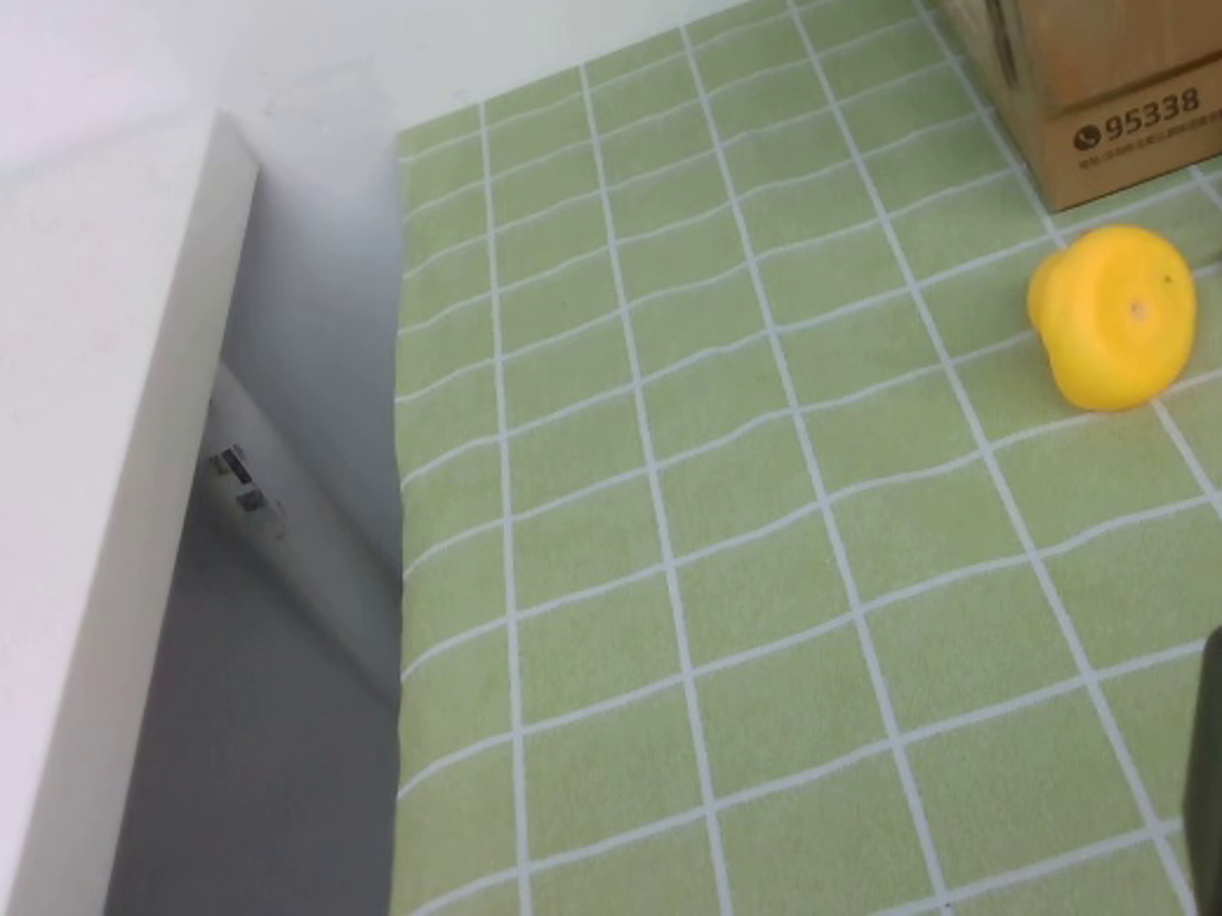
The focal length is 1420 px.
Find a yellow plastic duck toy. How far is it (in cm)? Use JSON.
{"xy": [1112, 316], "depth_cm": 36.7}
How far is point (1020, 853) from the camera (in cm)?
30.4
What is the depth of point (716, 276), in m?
0.472
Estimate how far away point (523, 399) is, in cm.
45.6
